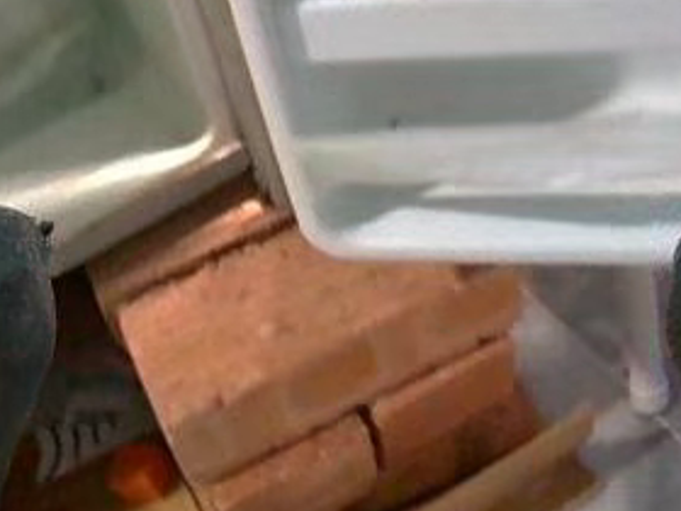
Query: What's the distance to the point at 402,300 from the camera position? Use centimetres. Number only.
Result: 53.8
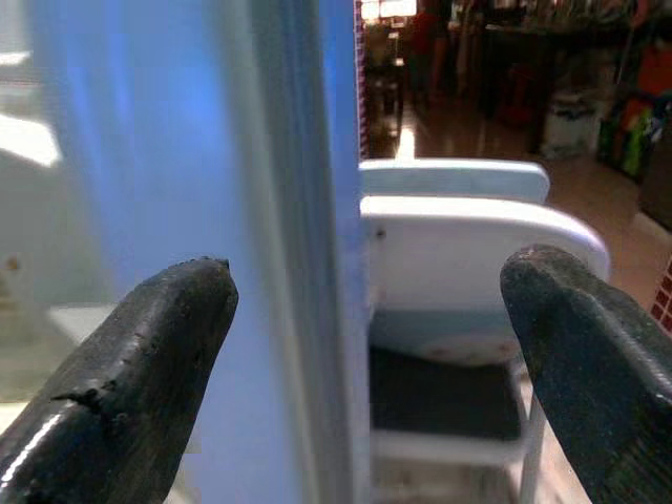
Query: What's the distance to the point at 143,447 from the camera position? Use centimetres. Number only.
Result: 6.1
